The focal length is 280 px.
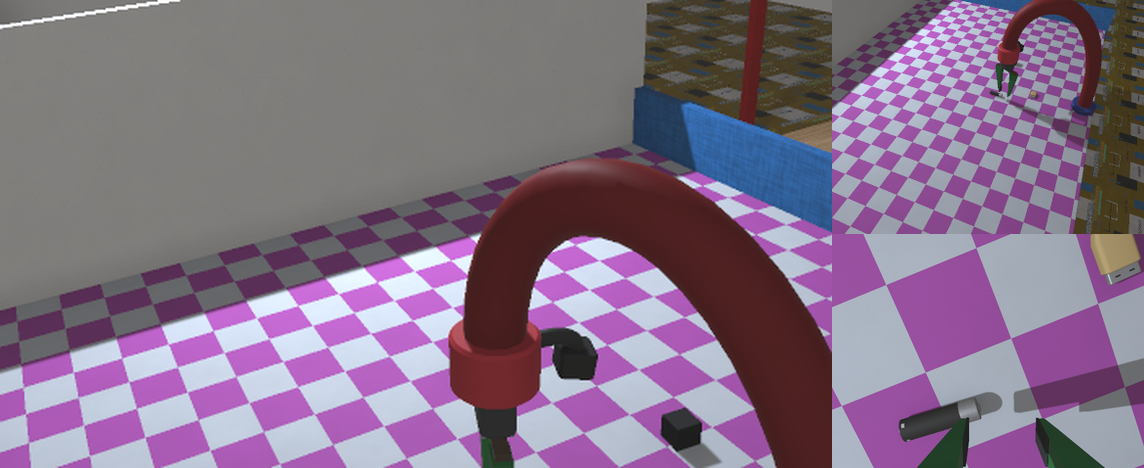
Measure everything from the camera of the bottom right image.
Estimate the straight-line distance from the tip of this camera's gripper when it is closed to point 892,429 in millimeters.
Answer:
77

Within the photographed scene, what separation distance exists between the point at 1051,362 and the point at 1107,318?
45 millimetres

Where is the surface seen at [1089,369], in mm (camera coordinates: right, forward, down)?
(67, 184, 12)

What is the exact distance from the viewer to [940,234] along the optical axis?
0.17m

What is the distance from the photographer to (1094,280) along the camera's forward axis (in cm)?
17.4

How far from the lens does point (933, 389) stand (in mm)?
182

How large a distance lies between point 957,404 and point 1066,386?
0.238 ft

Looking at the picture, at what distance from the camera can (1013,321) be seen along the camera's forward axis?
17.7 cm

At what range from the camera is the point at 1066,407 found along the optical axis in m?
0.19

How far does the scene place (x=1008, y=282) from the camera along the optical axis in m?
0.17

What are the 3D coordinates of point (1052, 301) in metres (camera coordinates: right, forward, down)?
(0.040, 0.176, -0.031)

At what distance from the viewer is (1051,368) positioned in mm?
183

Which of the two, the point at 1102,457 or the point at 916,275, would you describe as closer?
the point at 916,275

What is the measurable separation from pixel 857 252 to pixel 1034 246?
10.6 cm

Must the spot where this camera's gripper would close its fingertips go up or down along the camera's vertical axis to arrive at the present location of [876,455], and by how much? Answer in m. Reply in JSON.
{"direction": "down", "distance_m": 0.026}

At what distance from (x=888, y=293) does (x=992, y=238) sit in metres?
0.07

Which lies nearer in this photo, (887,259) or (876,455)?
(887,259)

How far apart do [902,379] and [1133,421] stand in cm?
15.8

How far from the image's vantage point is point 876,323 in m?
0.17

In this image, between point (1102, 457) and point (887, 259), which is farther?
point (1102, 457)

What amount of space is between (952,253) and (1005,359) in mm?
73

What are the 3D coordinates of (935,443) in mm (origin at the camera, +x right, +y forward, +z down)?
(-35, 188, 62)

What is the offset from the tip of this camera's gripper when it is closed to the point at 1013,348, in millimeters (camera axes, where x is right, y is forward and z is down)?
(8, 22, -45)

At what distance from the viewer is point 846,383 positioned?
179mm

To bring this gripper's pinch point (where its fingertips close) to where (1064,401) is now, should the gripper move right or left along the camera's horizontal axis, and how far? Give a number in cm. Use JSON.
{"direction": "right", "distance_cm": 4.3}
